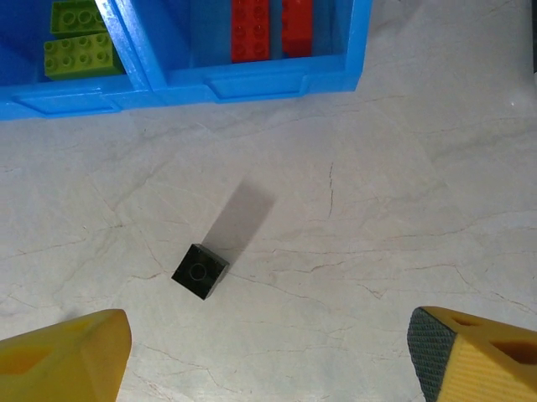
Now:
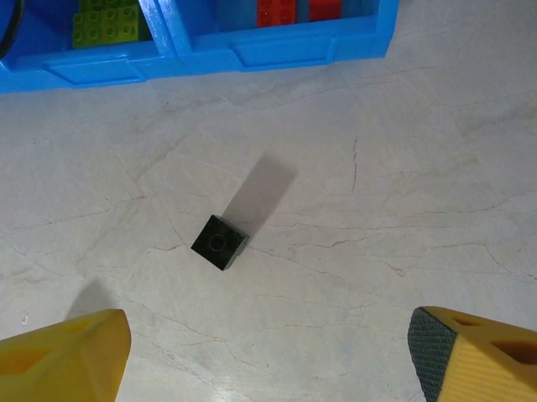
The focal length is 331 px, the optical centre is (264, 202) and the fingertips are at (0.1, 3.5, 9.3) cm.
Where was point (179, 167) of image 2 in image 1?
[158, 194]
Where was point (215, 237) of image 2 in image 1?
[195, 266]
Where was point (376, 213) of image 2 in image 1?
[353, 238]
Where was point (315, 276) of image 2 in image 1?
[296, 301]
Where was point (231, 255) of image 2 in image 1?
[212, 284]
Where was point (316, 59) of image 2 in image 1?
[290, 92]
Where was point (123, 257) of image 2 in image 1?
[102, 287]
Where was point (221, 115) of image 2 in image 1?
[199, 142]
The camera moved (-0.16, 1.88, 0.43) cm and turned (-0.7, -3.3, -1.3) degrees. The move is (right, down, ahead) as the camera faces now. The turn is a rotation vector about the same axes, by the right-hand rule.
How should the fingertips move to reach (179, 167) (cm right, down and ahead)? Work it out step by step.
In image 1: (158, 194)
Lens distortion: small
Corrected for the turn = (158, 194) rotated by (0.7, 3.3, 1.3) degrees = (179, 188)
Parallax in y = 188 - 167 = 21 px
Pixels from centre = 188 - 202 = -14 px
Depth = (focal length * move down - pixels from centre * move ahead) / parallax = (331 * 1.88 - (-14) * 0.43) / 21 = (622.28 - (-6.02)) / 21 = 628.3 / 21 = 29.9 cm
Right of the camera = (x - centre x) * depth / focal length = (179 - 264) * 29.9 / 331 = -7.7 cm
Down from the camera = (y - centre y) * depth / focal length = (167 - 202) * 29.9 / 331 = -3.2 cm
Offset = (right, down, depth) - fingertips = (-7.7, -3.2, 29.9) - (0.1, 3.5, 9.3) = (-7.8, -6.7, 20.6) cm
Is that point where the fingertips would close? no
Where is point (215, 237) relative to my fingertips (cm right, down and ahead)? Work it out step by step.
In image 1: (195, 266)
Lens distortion: small
Corrected for the turn = (195, 266) rotated by (0.7, 3.3, 1.3) degrees = (213, 260)
Parallax in y = 260 - 237 = 23 px
Pixels from centre = 260 - 202 = 58 px
Depth = (focal length * move down - pixels from centre * move ahead) / parallax = (331 * 1.88 - 58 * 0.43) / 23 = (622.28 - 24.94) / 23 = 597.34 / 23 = 26.0 cm
Right of the camera = (x - centre x) * depth / focal length = (215 - 264) * 26.0 / 331 = -3.8 cm
Down from the camera = (y - centre y) * depth / focal length = (237 - 202) * 26.0 / 331 = 2.7 cm
Offset = (right, down, depth) - fingertips = (-3.8, 2.7, 26.0) - (0.1, 3.5, 9.3) = (-3.9, -0.8, 16.7) cm
Is that point where the fingertips would close? no
